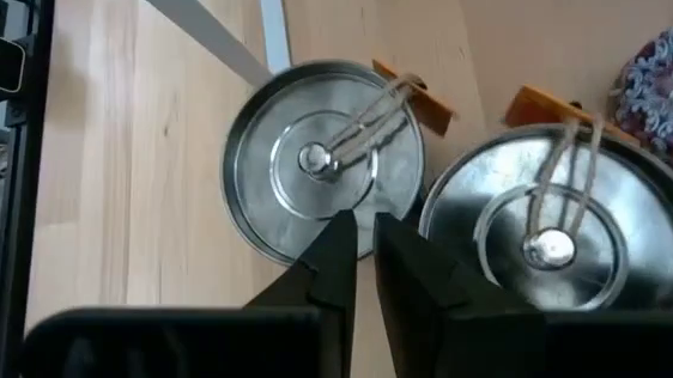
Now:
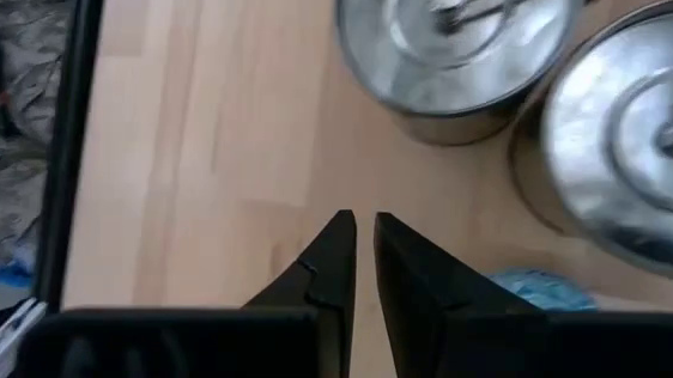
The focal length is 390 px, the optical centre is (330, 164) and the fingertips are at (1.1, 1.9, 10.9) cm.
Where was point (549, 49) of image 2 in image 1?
[412, 187]
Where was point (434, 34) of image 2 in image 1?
[312, 189]
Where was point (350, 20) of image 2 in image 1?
[240, 192]
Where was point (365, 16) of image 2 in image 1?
[251, 183]
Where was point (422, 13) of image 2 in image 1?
[299, 173]
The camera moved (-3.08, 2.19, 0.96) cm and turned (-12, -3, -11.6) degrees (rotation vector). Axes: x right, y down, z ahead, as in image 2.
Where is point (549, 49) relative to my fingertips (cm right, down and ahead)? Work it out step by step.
Match in image 1: (412, 187)
Lens distortion: small
With the camera's turn undone = (412, 187) rotated by (12, 3, 11.6) degrees = (436, 124)
Parallax in x = 436 − 549 = -113 px
Pixels from centre = 436 − 330 = 106 px
Depth = (focal length × move right − pixels from centre × move ahead) / parallax = (390 × (-3.08) − 106 × 0.96) / (-113) = (-1201.2 − 101.76) / (-113) = -1302.96 / (-113) = 11.5 cm
Right of the camera = (x − centre x) × depth / focal length = (549 − 330) × 11.5 / 390 = 6.5 cm
Down from the camera = (y − centre y) × depth / focal length = (49 − 164) × 11.5 / 390 = -3.4 cm
Offset = (right, down, depth) − fingertips = (6.5, -3.4, 11.5) − (1.1, 1.9, 10.9) = (5.4, -5.3, 0.6) cm
Would the fingertips close on that exact spot? no
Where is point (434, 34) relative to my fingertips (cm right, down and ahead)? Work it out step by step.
Match in image 1: (312, 189)
Lens distortion: small
With the camera's turn undone = (312, 189) rotated by (12, 3, 11.6) degrees = (336, 105)
Parallax in x = 336 − 434 = -98 px
Pixels from centre = 336 − 330 = 6 px
Depth = (focal length × move right − pixels from centre × move ahead) / parallax = (390 × (-3.08) − 6 × 0.96) / (-98) = (-1201.2 − 5.76) / (-98) = -1206.96 / (-98) = 12.3 cm
Right of the camera = (x − centre x) × depth / focal length = (434 − 330) × 12.3 / 390 = 3.3 cm
Down from the camera = (y − centre y) × depth / focal length = (34 − 164) × 12.3 / 390 = -4.1 cm
Offset = (right, down, depth) − fingertips = (3.3, -4.1, 12.3) − (1.1, 1.9, 10.9) = (2.2, -6.0, 1.4) cm
Would the fingertips close on that exact spot? no
